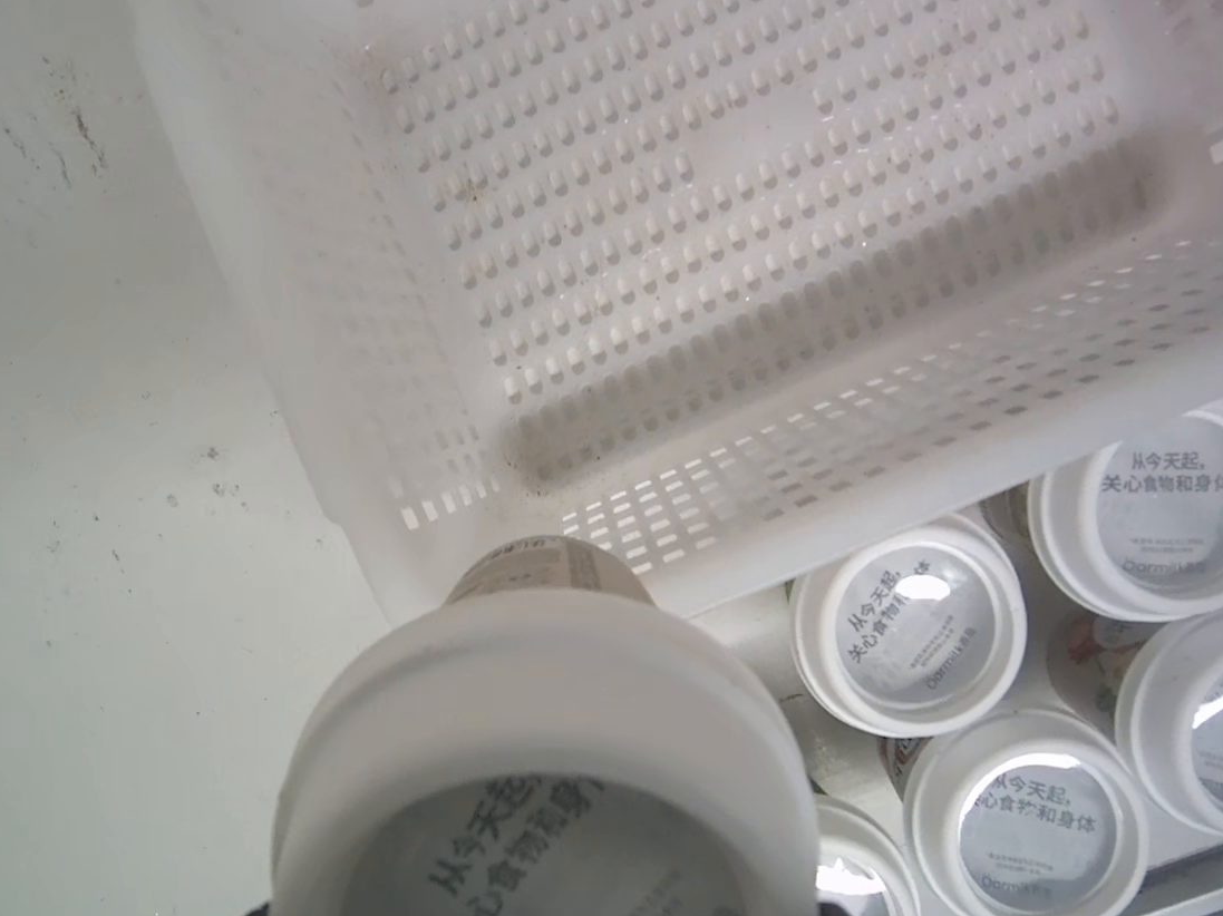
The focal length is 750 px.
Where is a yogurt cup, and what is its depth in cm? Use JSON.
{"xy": [1028, 834], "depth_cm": 24.9}
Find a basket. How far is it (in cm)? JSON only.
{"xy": [738, 197], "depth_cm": 29.6}
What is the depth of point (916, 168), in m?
0.290
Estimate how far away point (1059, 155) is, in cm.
28.5
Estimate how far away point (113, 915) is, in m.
0.352
